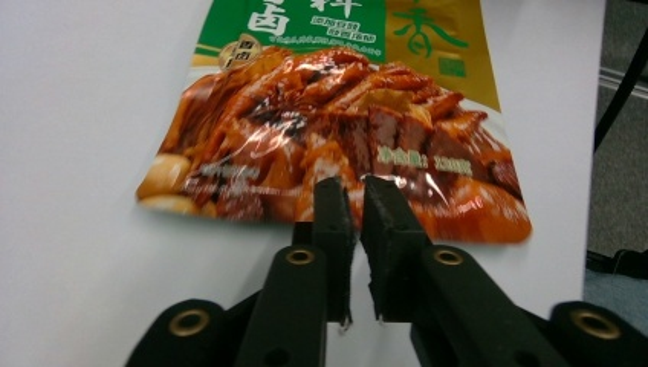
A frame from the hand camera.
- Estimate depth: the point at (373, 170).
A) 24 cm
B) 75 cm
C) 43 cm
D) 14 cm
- D
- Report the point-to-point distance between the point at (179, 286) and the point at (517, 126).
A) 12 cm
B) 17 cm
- B
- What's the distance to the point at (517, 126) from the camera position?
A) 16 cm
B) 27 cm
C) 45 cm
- A
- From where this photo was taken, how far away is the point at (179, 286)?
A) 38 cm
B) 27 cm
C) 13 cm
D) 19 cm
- C
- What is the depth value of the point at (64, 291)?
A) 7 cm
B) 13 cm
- B
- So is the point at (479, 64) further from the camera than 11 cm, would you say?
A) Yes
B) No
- A
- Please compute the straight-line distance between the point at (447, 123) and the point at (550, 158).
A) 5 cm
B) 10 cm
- A
